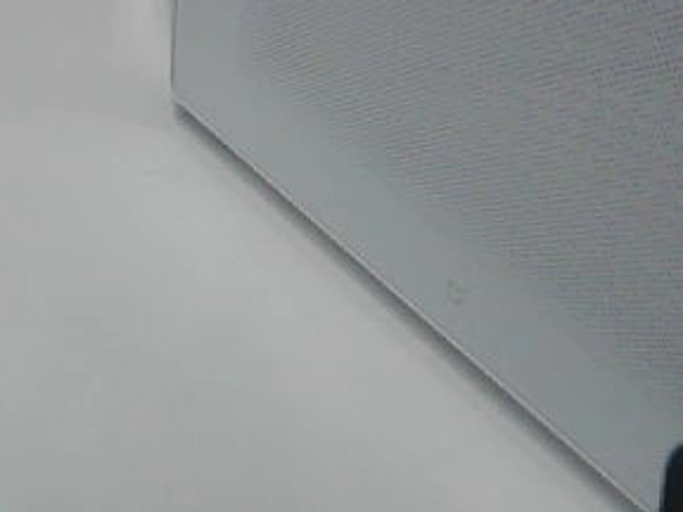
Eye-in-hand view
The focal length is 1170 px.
Query: Seen from the camera, which is farther off, pixel (333, 3) or the door seen at (577, 103)?
Result: pixel (333, 3)
Query: How far does pixel (674, 271) lie from the point of view of this shot?
Result: about 37.2 centimeters
Query: In this image, which is closer: pixel (107, 133) or pixel (337, 361)?
Result: pixel (337, 361)
Query: Pixel (364, 297) — depth?
Result: about 49.3 centimeters
Query: Between the door seen at (577, 103) and pixel (333, 3), what's the distance?
Result: about 10.8 centimeters
Query: Which is closer to the camera if you compare pixel (449, 494) and pixel (290, 188)?
Result: pixel (449, 494)
